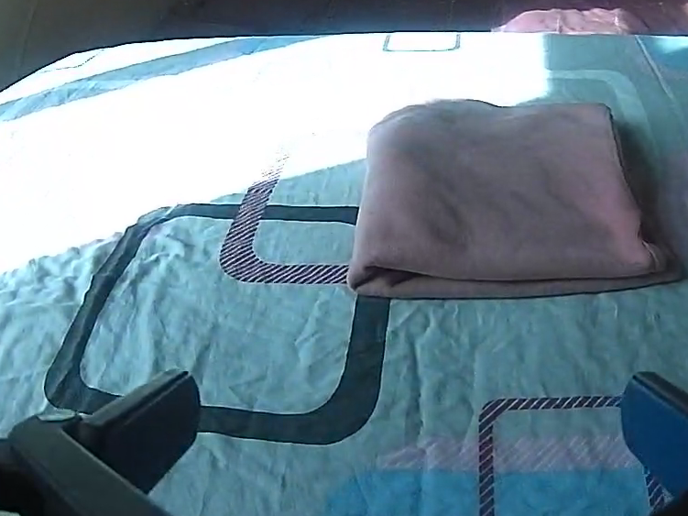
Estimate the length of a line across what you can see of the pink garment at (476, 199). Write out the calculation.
Actual size ≈ 25.5 cm
Edge pixels: (360, 199), (638, 199)
Size in pixels = 638 - 360 = 278 px
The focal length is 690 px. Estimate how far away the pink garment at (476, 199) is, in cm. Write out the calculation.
Depth = focal length · actual size / size in pixels = 690 · 25.5 / 278 = 63.3 cm
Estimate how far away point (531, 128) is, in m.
0.710
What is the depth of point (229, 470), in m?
0.399
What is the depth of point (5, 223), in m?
0.611
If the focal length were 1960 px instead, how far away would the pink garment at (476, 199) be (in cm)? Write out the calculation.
Depth = focal length · actual size / size in pixels = 1960 · 25.5 / 278 = 179.8 cm
